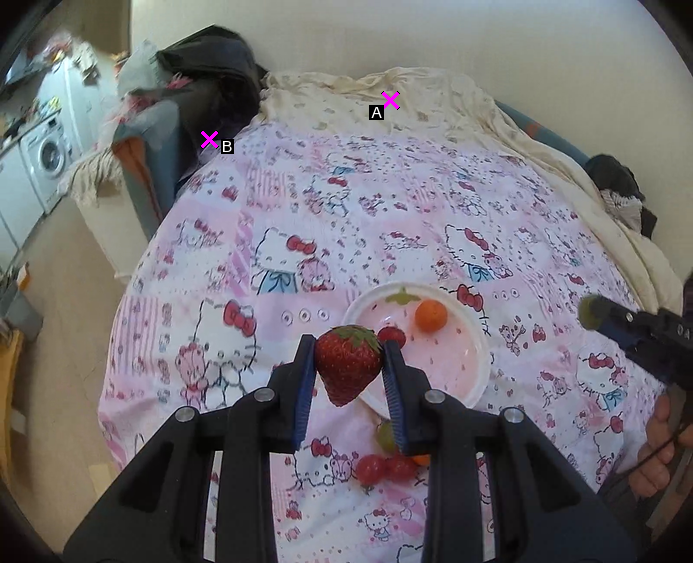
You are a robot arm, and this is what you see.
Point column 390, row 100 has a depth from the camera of 111 cm.
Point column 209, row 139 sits 67 cm from the camera.
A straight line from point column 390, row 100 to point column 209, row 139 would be 91 cm long.
